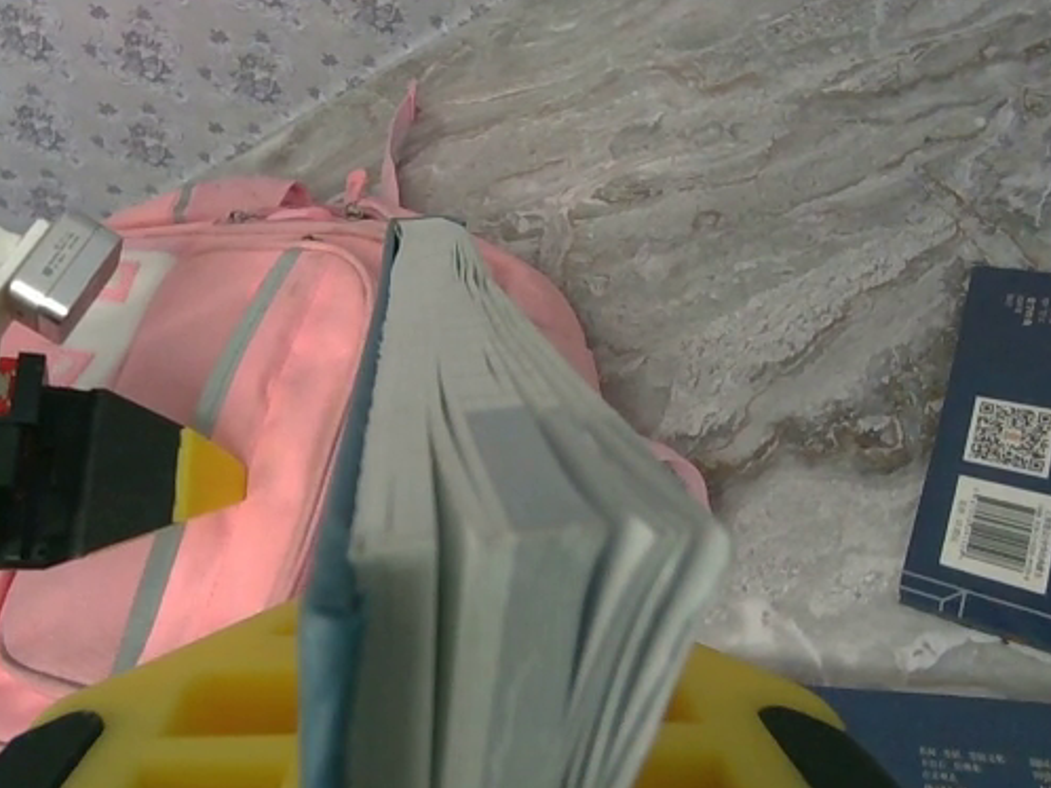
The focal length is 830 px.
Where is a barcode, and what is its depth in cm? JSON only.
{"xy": [1003, 527], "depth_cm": 27.9}
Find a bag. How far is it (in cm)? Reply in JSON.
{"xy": [226, 326], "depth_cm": 39.2}
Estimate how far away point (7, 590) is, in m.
0.368
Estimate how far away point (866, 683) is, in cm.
28.4
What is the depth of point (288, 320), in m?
0.364
